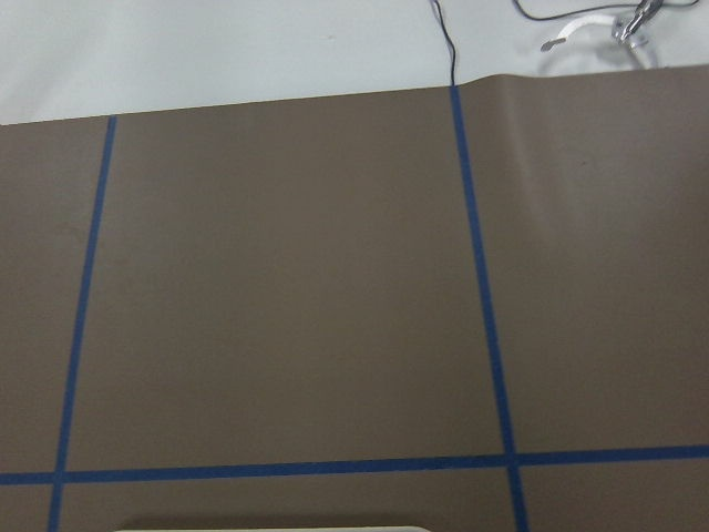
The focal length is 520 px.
How far from the camera would you say the spot at pixel (665,365) is in inches? No need to be exact.

18

Tell me if the spot at pixel (551,212) is beyond 10 inches from the camera. Write 1 for yes and 0 for no.

1

I'm wondering how far the spot at pixel (665,365) is from the spot at pixel (447,165). (in inches) No need to be exact.

11

how far away is the spot at pixel (149,320) from the spot at pixel (284,180)
(in inches) No need to be exact.

8

Depth of the spot at pixel (447,165) from the viewer in inches? No need to be exact.

21

Depth to the spot at pixel (149,320), please. (in inches) No need to be exact.

20

Range to the spot at pixel (315,58) in inches? No need to be exact.

29

